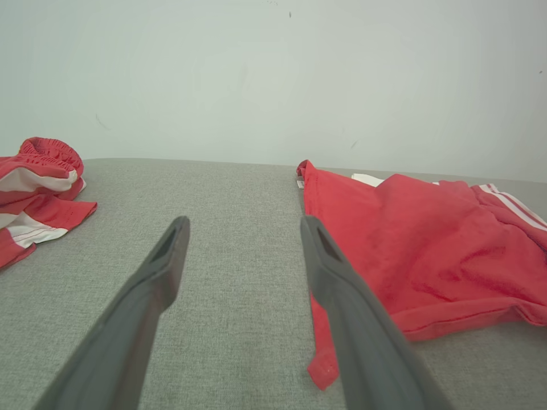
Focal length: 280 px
Measured from the camera, the farther of the point at 512,280 and the point at 255,352 is the point at 512,280.
The point at 236,229 has a depth from the camera of 0.289 metres.
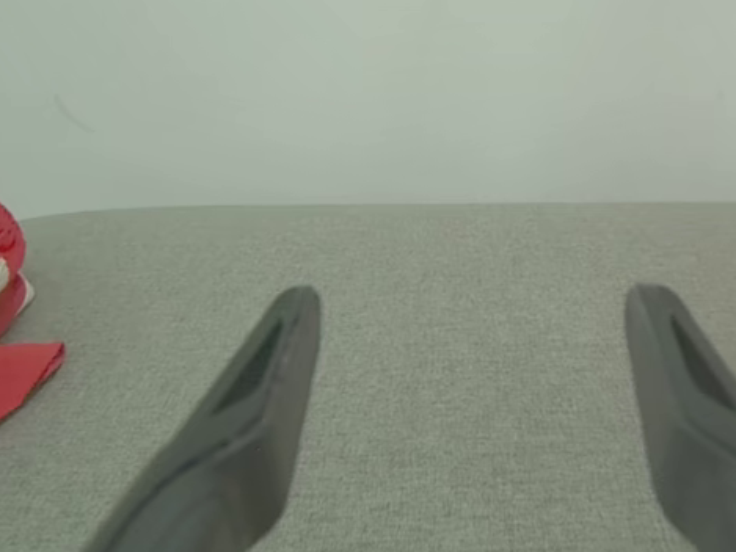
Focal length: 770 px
Measured from the camera, the farther of the point at 419,461 and the point at 13,416 is the point at 13,416.
The point at 364,474 has a depth from the camera of 0.267 metres.
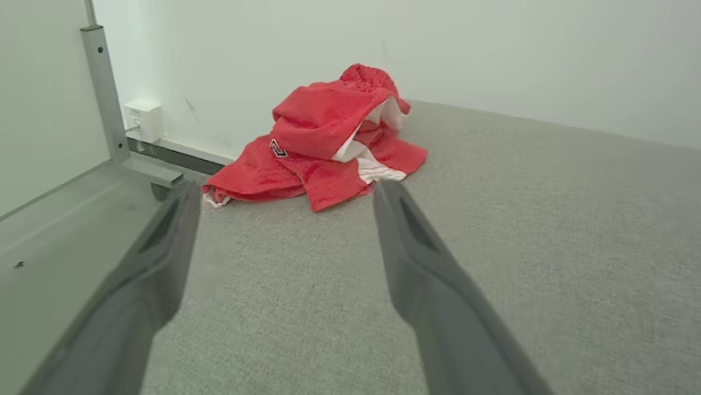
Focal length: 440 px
Measured from the camera, the farther of the point at 600,38 and the point at 631,295 is the point at 600,38.
The point at 509,256 has a depth from the camera of 0.314 metres.
